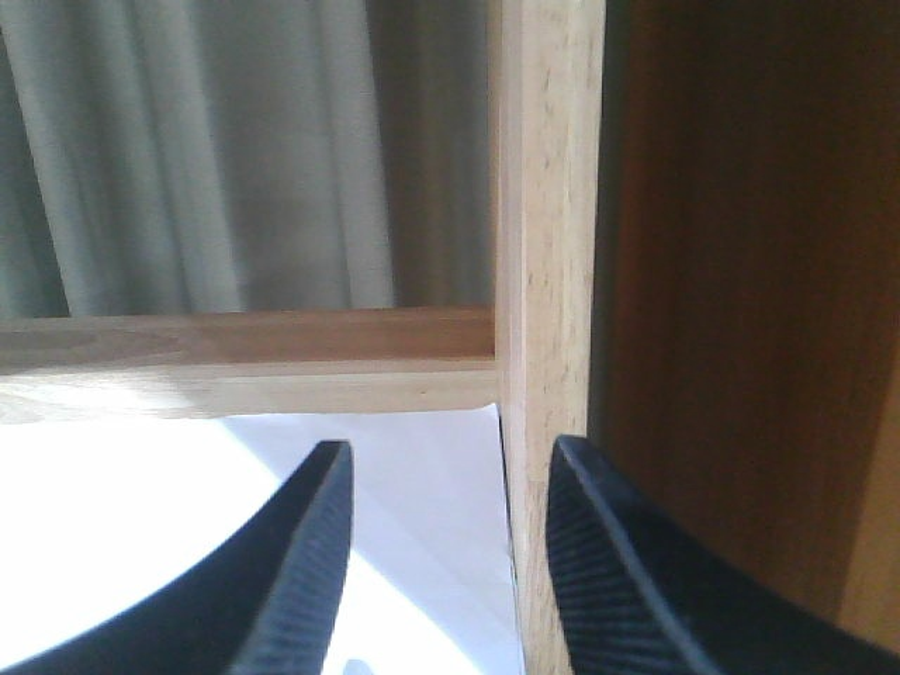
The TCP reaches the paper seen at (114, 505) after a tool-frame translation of 14.5 centimetres left, 11.8 centimetres down and 15.7 centimetres forward.
